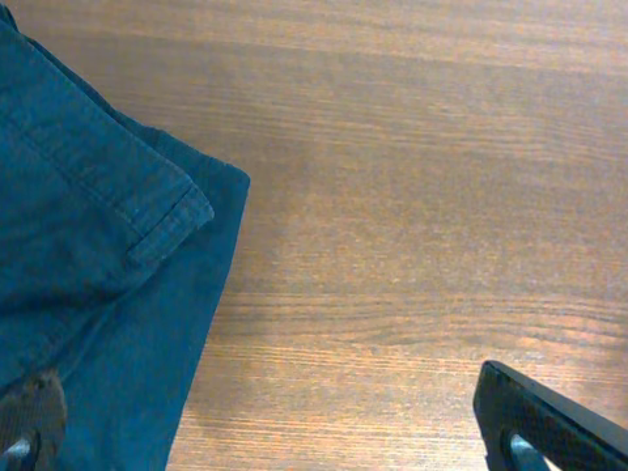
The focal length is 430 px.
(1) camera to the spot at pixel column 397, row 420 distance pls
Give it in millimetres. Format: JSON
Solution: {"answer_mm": 301}
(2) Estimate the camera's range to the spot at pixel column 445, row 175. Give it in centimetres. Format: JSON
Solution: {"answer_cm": 38.3}
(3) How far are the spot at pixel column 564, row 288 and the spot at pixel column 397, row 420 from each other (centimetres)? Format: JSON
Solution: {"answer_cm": 17.6}
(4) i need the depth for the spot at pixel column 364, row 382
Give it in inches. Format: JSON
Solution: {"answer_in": 12.1}
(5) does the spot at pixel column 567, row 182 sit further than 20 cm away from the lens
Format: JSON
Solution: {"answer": true}
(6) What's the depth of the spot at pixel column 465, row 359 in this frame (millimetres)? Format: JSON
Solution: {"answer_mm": 324}
